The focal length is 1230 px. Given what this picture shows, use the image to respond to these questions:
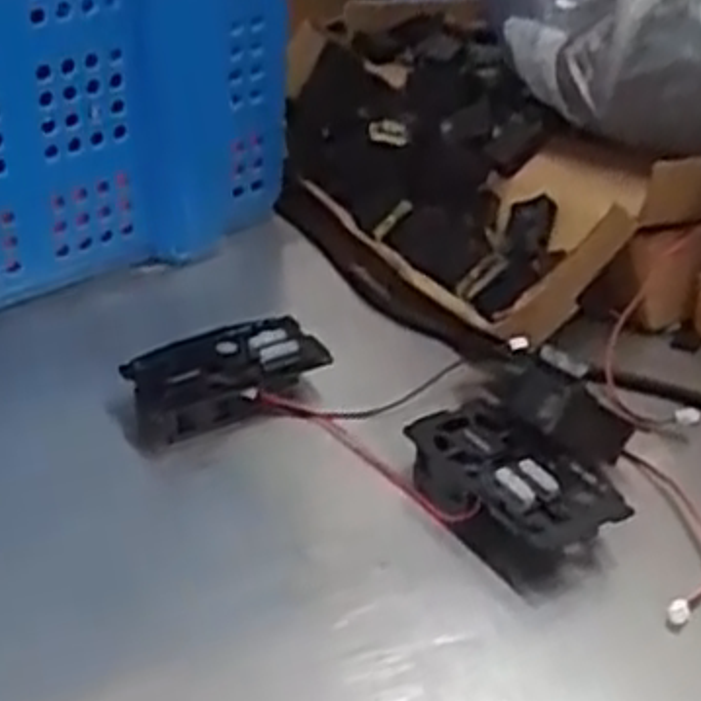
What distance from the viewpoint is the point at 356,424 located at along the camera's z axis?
585 mm

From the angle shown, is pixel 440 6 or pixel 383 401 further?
pixel 440 6

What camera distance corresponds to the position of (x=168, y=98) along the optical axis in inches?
25.54

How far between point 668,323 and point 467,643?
0.242 metres

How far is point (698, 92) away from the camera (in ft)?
2.056

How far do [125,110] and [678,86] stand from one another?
27.8cm

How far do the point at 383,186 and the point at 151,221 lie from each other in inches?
5.31

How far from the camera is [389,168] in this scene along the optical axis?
71.5 centimetres

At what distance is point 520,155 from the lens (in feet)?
2.180

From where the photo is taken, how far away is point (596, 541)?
0.495 meters

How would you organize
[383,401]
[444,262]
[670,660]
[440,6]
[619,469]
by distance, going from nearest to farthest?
[670,660] → [619,469] → [383,401] → [444,262] → [440,6]

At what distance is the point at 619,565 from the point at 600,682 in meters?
0.053

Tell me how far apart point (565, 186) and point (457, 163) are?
0.064 m

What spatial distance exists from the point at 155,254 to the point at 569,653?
13.62 inches

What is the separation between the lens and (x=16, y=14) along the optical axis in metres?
0.571

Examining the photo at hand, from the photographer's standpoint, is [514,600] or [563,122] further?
[563,122]

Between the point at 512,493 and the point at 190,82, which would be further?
the point at 190,82

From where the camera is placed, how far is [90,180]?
65.2cm

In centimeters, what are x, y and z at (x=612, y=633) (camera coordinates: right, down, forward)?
(9.8, 10.7, 47.4)

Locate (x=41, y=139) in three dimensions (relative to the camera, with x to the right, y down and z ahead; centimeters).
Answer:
(-15.8, -10.9, 62.1)

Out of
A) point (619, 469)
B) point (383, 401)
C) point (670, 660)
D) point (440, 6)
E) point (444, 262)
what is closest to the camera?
point (670, 660)

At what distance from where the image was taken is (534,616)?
485mm

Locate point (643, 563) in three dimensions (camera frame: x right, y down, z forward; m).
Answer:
(0.114, 0.084, 0.493)
